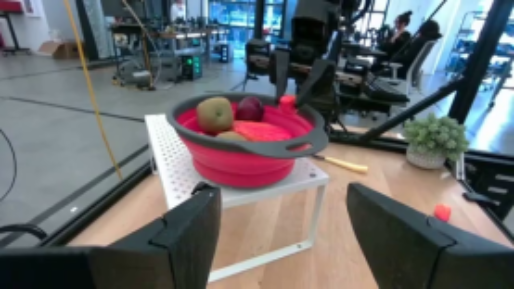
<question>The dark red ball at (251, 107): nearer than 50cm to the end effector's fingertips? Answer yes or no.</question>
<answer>Yes</answer>
